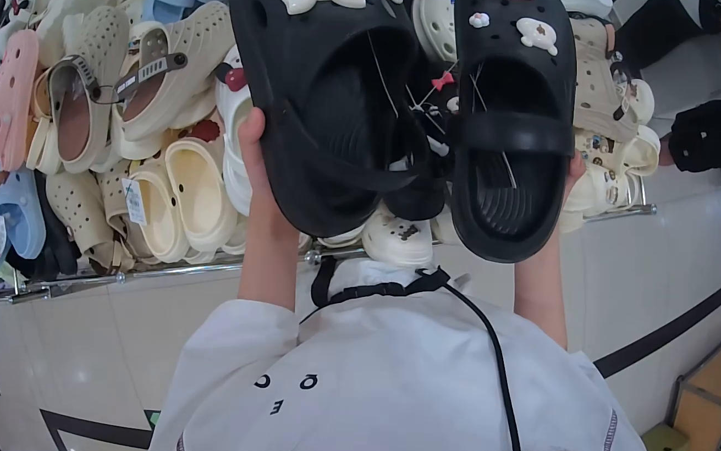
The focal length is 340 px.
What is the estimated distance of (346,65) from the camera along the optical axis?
0.249 m

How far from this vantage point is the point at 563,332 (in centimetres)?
33.9

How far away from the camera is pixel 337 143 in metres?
0.260

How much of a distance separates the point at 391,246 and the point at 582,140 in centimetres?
43.1

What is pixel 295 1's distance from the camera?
0.173 m

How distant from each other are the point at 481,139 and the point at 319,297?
0.295m

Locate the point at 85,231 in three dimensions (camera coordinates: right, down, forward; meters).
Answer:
(-0.510, 0.006, 0.475)

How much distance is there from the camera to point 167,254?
514 mm

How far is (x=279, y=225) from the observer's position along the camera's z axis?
302 mm

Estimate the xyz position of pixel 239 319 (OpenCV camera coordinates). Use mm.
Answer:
(-113, 87, 294)

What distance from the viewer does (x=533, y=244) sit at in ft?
0.799

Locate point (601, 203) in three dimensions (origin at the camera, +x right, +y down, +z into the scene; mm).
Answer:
(454, -44, 517)

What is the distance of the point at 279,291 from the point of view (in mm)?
326

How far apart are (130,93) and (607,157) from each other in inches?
32.04

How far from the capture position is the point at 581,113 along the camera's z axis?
45.4 centimetres
